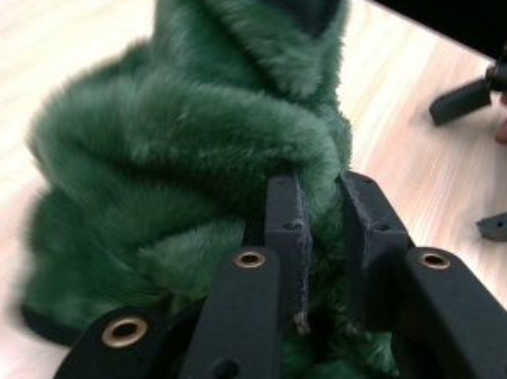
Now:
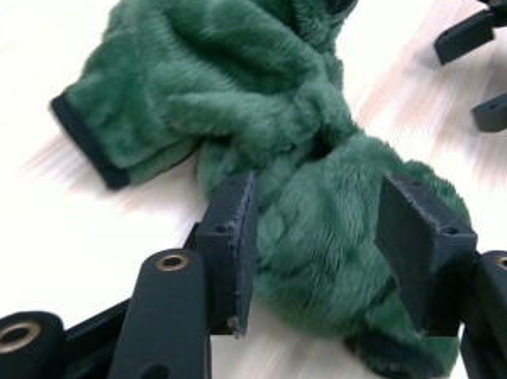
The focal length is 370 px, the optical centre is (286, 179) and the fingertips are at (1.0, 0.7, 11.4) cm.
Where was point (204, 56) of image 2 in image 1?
[155, 180]
